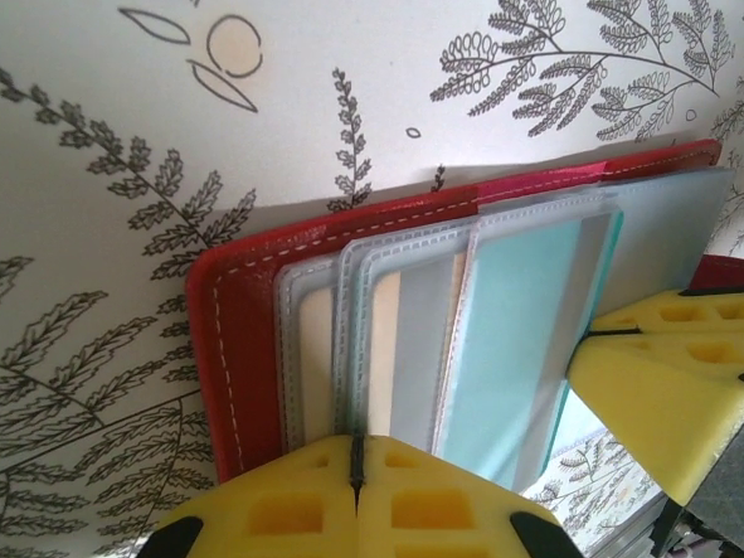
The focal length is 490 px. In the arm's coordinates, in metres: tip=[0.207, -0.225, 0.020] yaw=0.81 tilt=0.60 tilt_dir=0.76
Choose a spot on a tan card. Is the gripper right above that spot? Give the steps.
Tan card: at (382, 330)
Where the gripper would land: (325, 427)
Gap right in the image ≈ 0.007 m
Gap up in the image ≈ 0.026 m
Image right, in the arm's axes = (cos(yaw), sin(yaw)) = (cos(0.81), sin(0.81)) = (0.689, 0.724)
Image up, in the arm's axes = (-sin(yaw), cos(yaw)) = (-0.724, 0.689)
Move = gap right × image right + gap up × image up = 0.007 × (0.689, 0.724) + 0.026 × (-0.724, 0.689) = (-0.014, 0.023) m
Target = tip + move = (0.207, -0.225) + (-0.014, 0.023) = (0.193, -0.202) m
Distance to move = √((-0.014)² + 0.023²) = 0.027 m
Lined up (within 0.02 m)? 0.027 ≥ 0.02, so no
